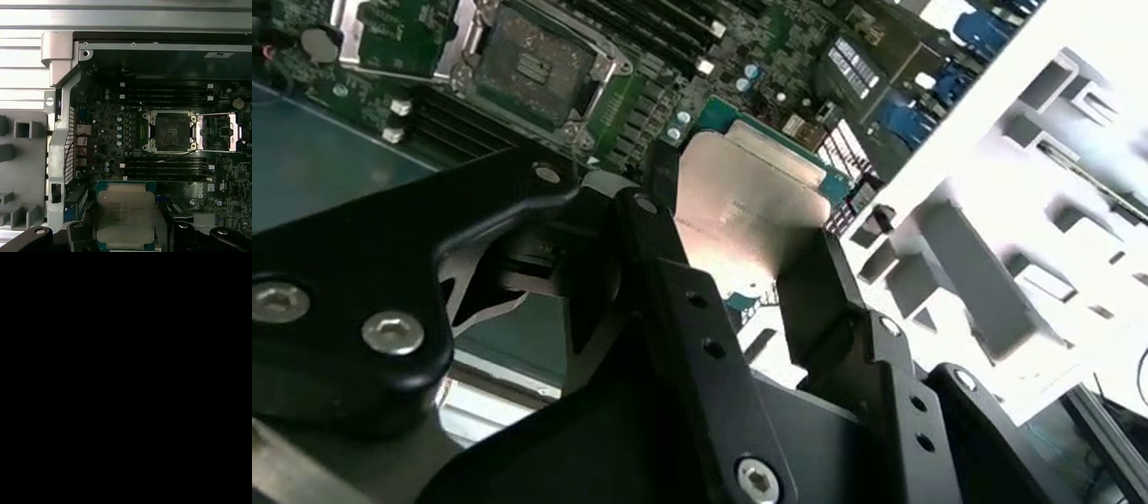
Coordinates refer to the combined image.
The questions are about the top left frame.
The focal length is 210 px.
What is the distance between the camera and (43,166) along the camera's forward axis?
369mm

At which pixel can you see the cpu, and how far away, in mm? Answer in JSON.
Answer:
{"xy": [125, 215], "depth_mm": 151}

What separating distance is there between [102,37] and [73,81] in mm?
55

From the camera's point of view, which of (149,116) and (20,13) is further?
(20,13)

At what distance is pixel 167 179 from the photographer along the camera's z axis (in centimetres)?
35.9

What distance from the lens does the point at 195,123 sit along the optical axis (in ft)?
1.189

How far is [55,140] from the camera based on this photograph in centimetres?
21.2

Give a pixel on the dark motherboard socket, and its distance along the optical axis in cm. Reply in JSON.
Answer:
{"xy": [169, 132], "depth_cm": 36.4}

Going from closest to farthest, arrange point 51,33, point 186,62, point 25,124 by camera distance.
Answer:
1. point 51,33
2. point 186,62
3. point 25,124

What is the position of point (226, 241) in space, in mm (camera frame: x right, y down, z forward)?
(48, 55, 101)

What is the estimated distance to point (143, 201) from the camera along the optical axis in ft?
0.501

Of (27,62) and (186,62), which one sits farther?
(27,62)

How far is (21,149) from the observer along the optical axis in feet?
1.206

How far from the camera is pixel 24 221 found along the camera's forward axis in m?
0.340

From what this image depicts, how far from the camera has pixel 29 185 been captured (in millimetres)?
365

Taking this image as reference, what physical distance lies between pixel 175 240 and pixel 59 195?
142 mm

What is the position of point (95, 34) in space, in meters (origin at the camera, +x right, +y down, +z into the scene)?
(-0.032, -0.095, 0.214)

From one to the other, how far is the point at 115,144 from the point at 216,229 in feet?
0.848

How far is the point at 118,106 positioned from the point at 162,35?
165 mm
